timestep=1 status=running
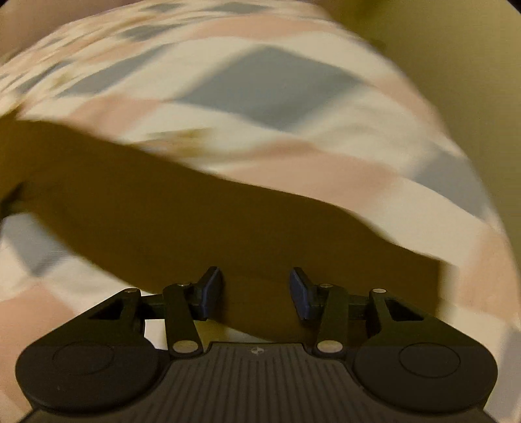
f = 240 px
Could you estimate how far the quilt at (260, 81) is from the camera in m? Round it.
0.22
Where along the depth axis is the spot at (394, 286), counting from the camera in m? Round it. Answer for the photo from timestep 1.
0.14
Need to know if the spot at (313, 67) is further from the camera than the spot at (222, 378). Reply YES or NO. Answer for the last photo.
YES
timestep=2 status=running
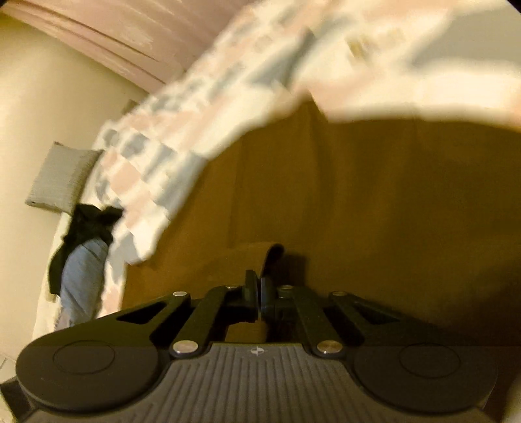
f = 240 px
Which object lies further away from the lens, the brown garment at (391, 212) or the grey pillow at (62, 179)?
grey pillow
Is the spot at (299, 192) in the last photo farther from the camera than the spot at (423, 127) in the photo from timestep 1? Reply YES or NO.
NO
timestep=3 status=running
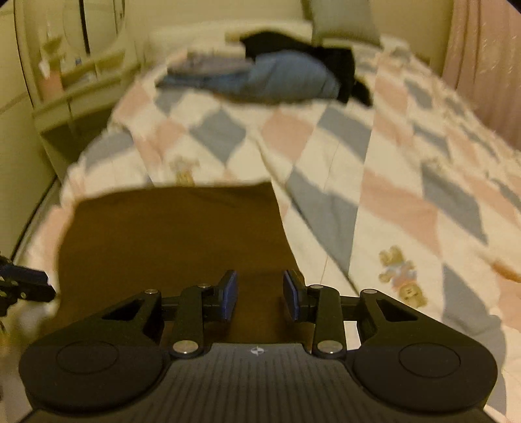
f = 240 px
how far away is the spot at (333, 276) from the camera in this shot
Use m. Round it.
0.24
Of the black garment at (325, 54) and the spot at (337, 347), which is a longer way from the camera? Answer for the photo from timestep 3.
black garment at (325, 54)
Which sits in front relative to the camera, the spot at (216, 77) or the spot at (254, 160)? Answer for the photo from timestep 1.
spot at (254, 160)
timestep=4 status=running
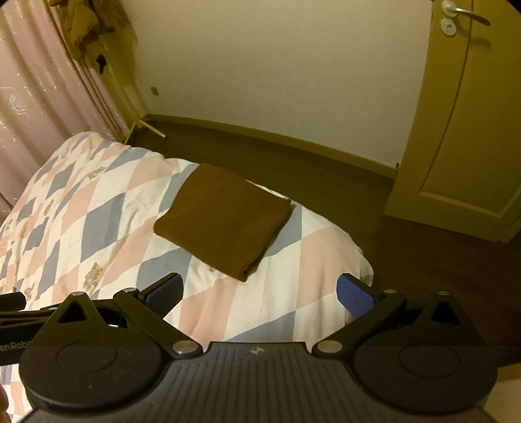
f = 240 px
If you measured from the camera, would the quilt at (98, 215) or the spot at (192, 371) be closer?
spot at (192, 371)
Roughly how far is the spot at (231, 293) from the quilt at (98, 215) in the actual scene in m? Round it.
0.43
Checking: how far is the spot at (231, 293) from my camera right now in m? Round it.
0.42
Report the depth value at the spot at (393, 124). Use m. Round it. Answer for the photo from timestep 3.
0.52
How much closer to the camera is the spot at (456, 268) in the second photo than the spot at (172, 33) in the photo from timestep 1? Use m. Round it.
0.19
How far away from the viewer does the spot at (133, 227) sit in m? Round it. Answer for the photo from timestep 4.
0.55
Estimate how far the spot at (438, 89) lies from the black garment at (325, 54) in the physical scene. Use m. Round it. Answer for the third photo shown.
0.67
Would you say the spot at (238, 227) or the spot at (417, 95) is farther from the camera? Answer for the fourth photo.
spot at (417, 95)
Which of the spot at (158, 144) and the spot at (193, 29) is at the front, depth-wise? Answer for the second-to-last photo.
spot at (158, 144)
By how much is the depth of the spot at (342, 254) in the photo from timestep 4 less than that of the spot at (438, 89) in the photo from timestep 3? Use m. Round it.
0.33
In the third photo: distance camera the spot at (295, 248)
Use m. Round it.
0.26
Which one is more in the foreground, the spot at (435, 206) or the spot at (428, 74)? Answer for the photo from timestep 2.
spot at (435, 206)
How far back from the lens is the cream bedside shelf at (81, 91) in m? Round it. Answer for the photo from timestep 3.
0.78
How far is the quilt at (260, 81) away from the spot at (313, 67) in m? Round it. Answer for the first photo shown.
0.07
